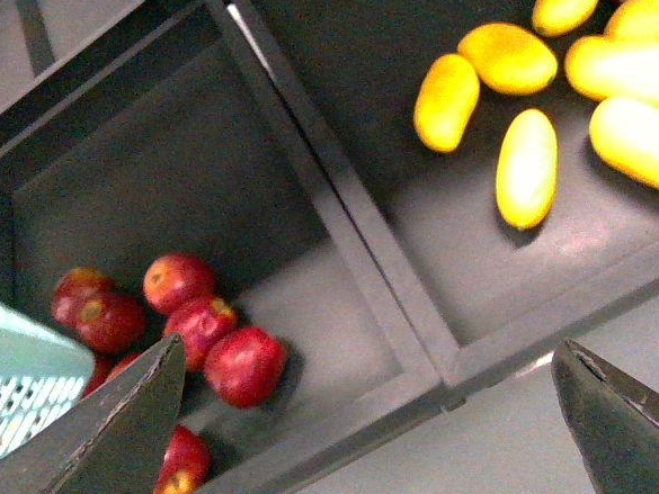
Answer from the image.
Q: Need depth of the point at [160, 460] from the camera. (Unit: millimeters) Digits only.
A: 88
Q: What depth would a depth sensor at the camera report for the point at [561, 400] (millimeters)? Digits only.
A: 96
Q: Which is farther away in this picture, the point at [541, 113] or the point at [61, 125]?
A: point at [61, 125]
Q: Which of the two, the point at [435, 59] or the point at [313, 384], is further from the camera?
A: point at [435, 59]
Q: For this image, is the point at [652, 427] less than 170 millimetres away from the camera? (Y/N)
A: Y
